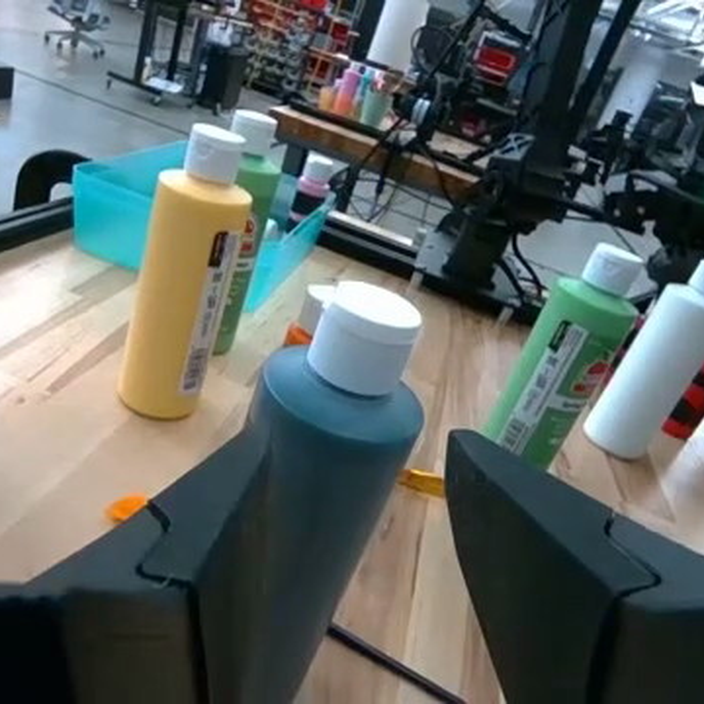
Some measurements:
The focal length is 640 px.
Along the tool axis, the teal bottle seen at (331, 460) sits beyond the tool tip by 5 centimetres.
